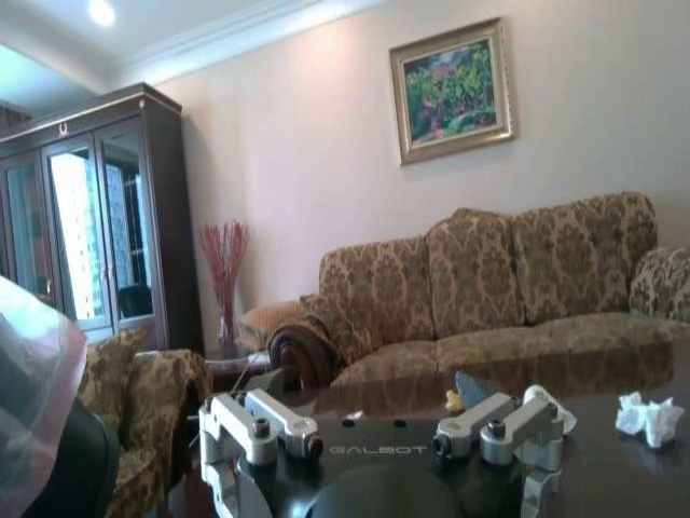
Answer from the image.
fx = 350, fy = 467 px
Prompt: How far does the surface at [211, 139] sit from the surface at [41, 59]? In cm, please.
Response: 127

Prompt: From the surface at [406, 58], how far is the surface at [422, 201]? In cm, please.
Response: 79

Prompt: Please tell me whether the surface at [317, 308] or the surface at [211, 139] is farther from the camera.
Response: surface at [211, 139]

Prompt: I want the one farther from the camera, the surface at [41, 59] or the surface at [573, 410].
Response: surface at [41, 59]

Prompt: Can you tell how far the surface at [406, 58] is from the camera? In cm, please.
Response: 256

